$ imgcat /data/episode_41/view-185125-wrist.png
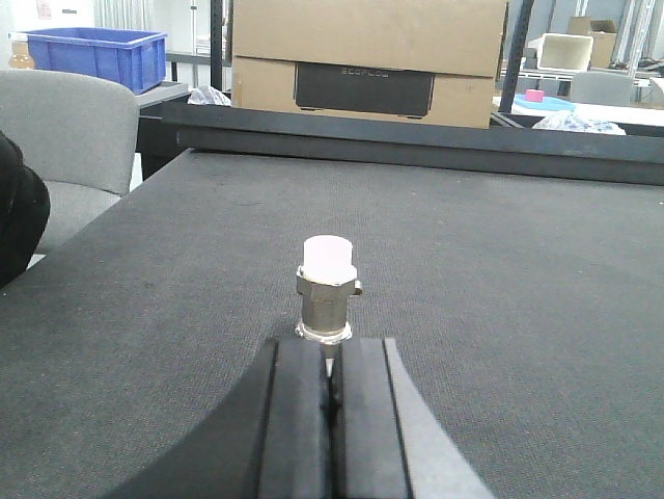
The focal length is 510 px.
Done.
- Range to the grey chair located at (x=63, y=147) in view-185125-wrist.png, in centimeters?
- The range from the camera to the grey chair located at (x=63, y=147) in view-185125-wrist.png is 113.2 cm.
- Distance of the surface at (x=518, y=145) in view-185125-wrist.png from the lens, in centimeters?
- The distance from the camera to the surface at (x=518, y=145) in view-185125-wrist.png comes out to 90.1 cm.
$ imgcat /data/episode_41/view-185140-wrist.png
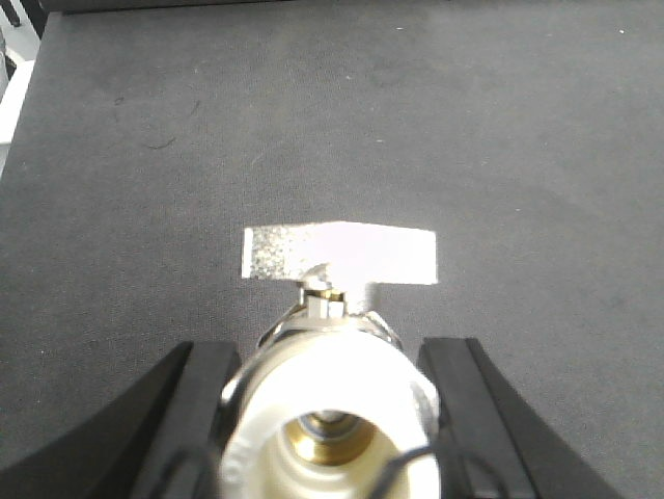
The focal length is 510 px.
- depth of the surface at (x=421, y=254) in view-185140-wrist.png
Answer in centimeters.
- The distance from the camera to the surface at (x=421, y=254) in view-185140-wrist.png comes out to 12.3 cm.
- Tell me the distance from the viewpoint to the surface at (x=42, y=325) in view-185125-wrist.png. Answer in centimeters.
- Seen from the camera, the surface at (x=42, y=325) in view-185125-wrist.png lies at a depth of 40.7 cm.
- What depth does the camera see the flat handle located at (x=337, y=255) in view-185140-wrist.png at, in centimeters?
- In camera coordinates, the flat handle located at (x=337, y=255) in view-185140-wrist.png has a depth of 11.7 cm.
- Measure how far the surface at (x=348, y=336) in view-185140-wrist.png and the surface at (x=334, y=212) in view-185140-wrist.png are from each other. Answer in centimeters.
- Straight-line distance, the surface at (x=348, y=336) in view-185140-wrist.png to the surface at (x=334, y=212) in view-185140-wrist.png: 46.2 cm.
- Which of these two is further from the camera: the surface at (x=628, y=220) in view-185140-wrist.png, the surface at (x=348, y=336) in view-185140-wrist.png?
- Between the surface at (x=628, y=220) in view-185140-wrist.png and the surface at (x=348, y=336) in view-185140-wrist.png, the object deeper in the scene is the surface at (x=628, y=220) in view-185140-wrist.png.
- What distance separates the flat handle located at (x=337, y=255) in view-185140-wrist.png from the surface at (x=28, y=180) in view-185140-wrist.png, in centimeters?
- The actual distance between the flat handle located at (x=337, y=255) in view-185140-wrist.png and the surface at (x=28, y=180) in view-185140-wrist.png is close to 59.4 cm.
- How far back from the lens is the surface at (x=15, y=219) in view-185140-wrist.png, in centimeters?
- The surface at (x=15, y=219) in view-185140-wrist.png is at a depth of 56.6 cm.
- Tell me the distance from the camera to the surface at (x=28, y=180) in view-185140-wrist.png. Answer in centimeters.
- Along the camera's viewing axis, the surface at (x=28, y=180) in view-185140-wrist.png is 59.9 cm out.
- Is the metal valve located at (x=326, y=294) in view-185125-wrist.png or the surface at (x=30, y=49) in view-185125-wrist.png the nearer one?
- Looking at the metal valve located at (x=326, y=294) in view-185125-wrist.png and the surface at (x=30, y=49) in view-185125-wrist.png, what sits nearer the lens is the metal valve located at (x=326, y=294) in view-185125-wrist.png.
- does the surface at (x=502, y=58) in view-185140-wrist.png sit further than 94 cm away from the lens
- No.
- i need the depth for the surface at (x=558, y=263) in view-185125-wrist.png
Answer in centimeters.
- Seen from the camera, the surface at (x=558, y=263) in view-185125-wrist.png lies at a depth of 56.5 cm.
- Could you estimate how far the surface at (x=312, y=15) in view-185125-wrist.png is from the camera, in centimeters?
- Looking through the camera, the surface at (x=312, y=15) in view-185125-wrist.png is about 88.0 cm away.
